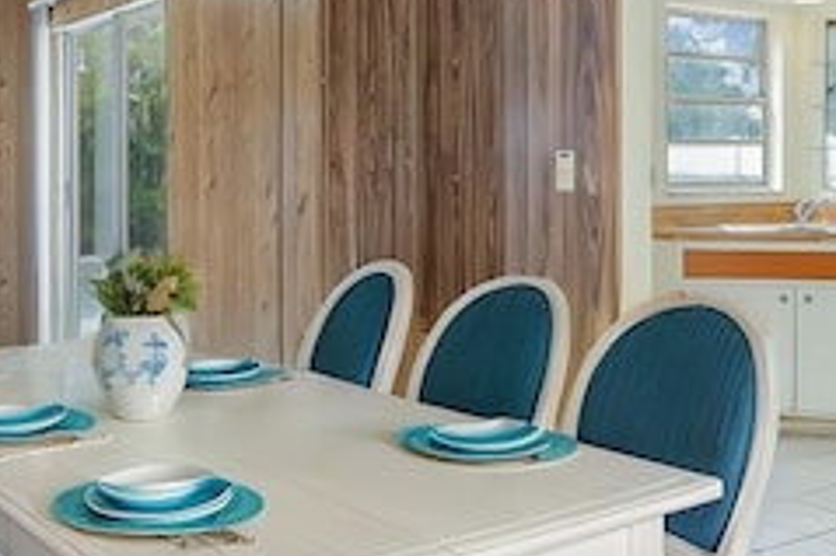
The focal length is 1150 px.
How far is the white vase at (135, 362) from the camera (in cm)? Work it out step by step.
Edge pixels: (140, 315), (140, 422)
Physical span ~ 18.2 cm
Apparent span = 422 - 315 = 107 px
Depth = focal length * physical span / apparent span = 1150 * 18.2 / 107 = 195.6 cm
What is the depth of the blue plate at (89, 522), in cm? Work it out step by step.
Edge pixels: (48, 512), (264, 511)
Physical span ~ 26.3 cm
Apparent span = sqrt((264 - 48)**2 + (512 - 511)**2) = 216 px
Depth = focal length * physical span / apparent span = 1150 * 26.3 / 216 = 140.0 cm
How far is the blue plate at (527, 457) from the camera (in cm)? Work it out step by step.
Edge pixels: (398, 443), (578, 450)
Physical span ~ 26.8 cm
Apparent span = sqrt((578 - 398)**2 + (450 - 443)**2) = 180 px
Depth = focal length * physical span / apparent span = 1150 * 26.8 / 180 = 171.2 cm
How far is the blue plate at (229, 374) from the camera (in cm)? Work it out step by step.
Edge pixels: (186, 375), (283, 373)
Physical span ~ 20.3 cm
Apparent span = sqrt((283 - 186)**2 + (375 - 373)**2) = 97 px
Depth = focal length * physical span / apparent span = 1150 * 20.3 / 97 = 240.7 cm
